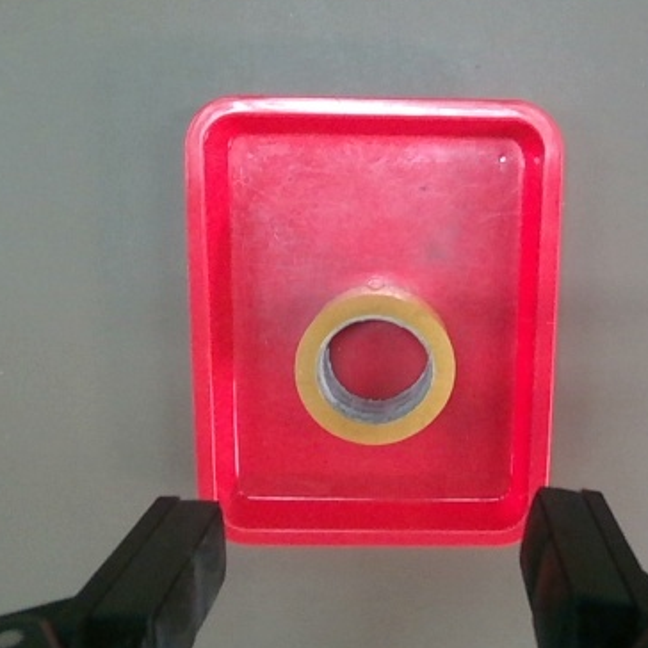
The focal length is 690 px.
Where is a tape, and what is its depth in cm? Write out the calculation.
Pixel: (356, 419)
Opposite edges: (296, 365), (454, 365)
Span in the image = 454 − 296 = 158 px
Real span ≈ 11.1 cm
Depth = focal length × real span ÷ span in the image = 690 × 11.1 ÷ 158 = 48.5 cm
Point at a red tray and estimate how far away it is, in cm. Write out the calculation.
Pixel: (340, 214)
Opposite edges: (367, 542), (374, 99)
Span in the image = √((374 − 367)² + (542 − 99)²) = 443 px
Real span ≈ 33.1 cm
Depth = focal length × real span ÷ span in the image = 690 × 33.1 ÷ 443 = 51.6 cm
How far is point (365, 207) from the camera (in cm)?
51.4
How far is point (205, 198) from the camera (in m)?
0.49
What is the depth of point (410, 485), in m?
0.55
